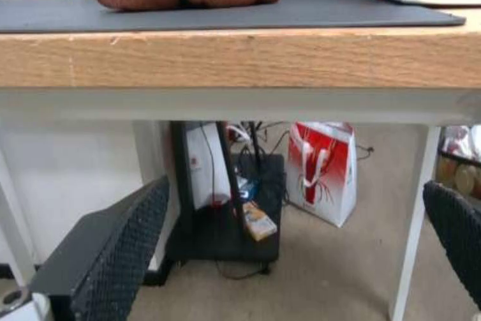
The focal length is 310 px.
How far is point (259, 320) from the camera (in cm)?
104.5
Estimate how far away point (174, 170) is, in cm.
123.7
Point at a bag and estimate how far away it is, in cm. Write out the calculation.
Position in the image: (322, 162)
Opposite edges: (286, 174), (356, 174)
Span in pixels = 356 − 286 = 70 px
Real span ≈ 32.9 cm
Depth = focal length × real span / span in pixels = 310 × 32.9 / 70 = 145.7 cm
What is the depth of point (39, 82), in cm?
18.3
